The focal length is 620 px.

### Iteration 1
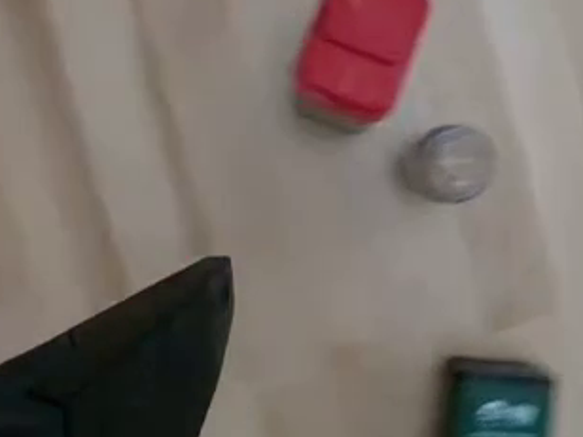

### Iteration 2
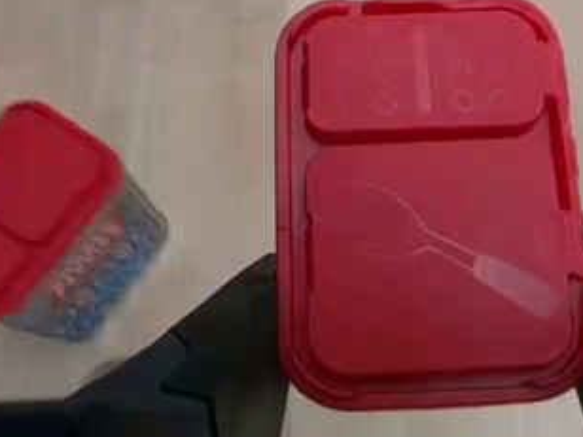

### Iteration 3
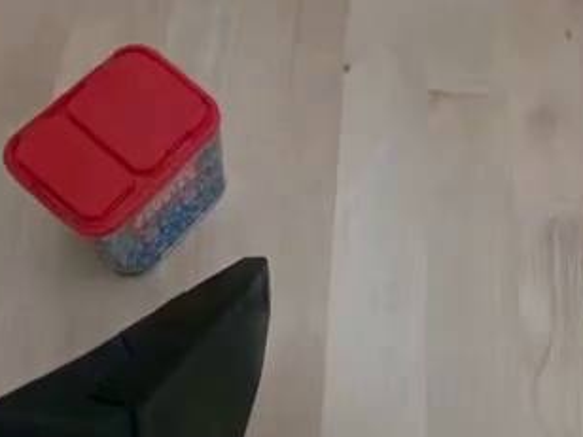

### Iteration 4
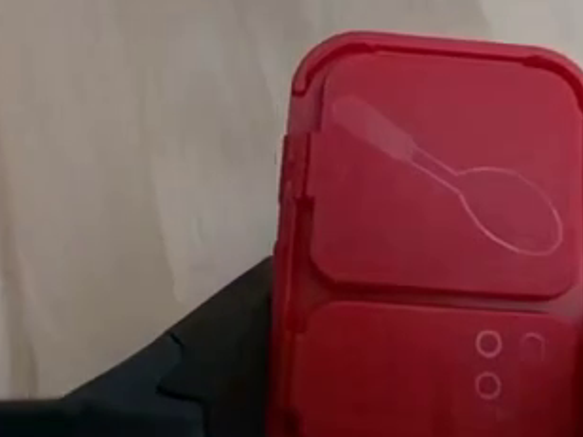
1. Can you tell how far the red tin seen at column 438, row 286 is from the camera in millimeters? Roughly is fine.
~83 mm.
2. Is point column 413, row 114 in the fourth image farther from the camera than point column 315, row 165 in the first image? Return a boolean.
False
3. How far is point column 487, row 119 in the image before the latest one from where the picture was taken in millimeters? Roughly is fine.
~320 mm.
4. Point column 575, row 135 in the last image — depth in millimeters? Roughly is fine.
~85 mm.
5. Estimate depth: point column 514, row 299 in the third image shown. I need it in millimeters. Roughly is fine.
~293 mm.
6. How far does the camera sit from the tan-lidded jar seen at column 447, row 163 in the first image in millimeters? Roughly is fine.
~289 mm.
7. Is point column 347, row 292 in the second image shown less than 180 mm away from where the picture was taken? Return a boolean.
True
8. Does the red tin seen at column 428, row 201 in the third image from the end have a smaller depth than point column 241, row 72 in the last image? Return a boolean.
True
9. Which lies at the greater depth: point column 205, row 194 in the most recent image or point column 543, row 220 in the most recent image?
Point column 205, row 194 in the most recent image.
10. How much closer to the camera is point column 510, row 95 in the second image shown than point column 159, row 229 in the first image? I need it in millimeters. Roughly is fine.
257 mm.
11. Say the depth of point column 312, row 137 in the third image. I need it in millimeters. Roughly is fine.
~310 mm.
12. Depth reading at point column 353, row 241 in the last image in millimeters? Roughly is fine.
~85 mm.
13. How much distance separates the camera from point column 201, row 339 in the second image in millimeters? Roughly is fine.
~75 mm.
